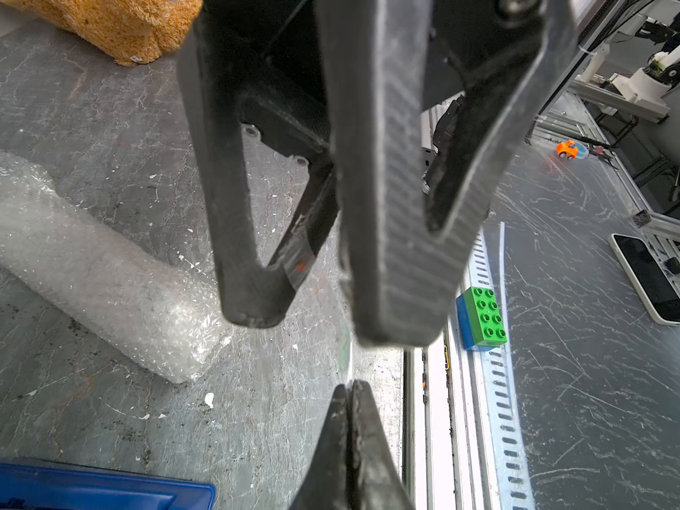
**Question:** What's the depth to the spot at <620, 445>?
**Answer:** 328 mm.

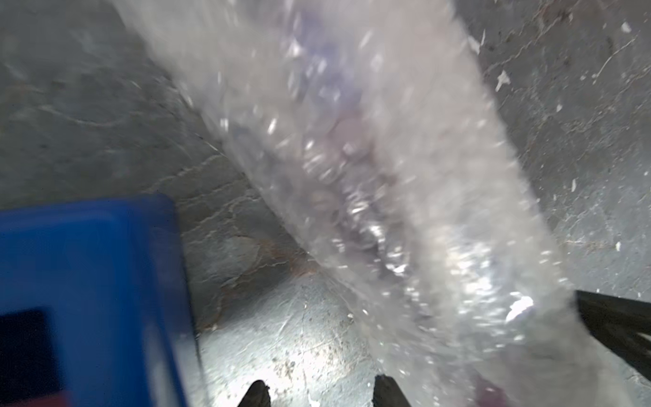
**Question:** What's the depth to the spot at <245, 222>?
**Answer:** 127 mm.

